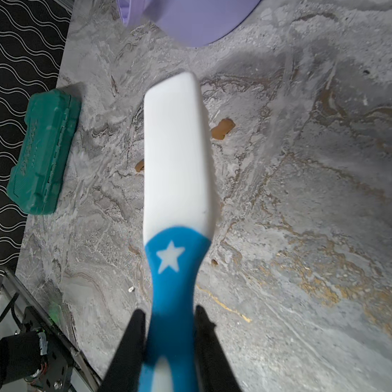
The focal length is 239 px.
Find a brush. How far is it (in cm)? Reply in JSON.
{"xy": [176, 144], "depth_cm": 11.7}
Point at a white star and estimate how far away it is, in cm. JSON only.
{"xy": [171, 255], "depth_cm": 9.3}
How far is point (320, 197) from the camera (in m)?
0.190
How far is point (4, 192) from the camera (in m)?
0.622
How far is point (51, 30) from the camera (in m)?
0.677
